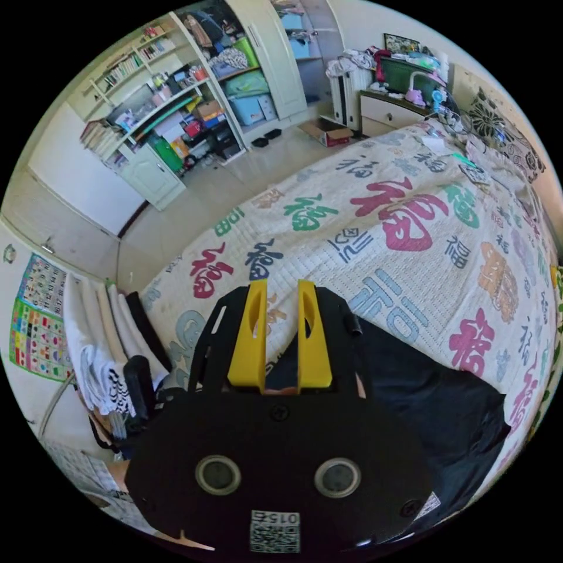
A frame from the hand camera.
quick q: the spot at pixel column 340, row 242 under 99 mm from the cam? no
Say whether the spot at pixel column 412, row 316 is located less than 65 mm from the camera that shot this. no
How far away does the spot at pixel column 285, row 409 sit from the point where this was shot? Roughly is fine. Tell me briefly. Somewhere near 46 mm.
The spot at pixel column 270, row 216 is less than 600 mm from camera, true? yes
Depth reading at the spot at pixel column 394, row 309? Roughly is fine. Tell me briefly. Approximately 157 mm.
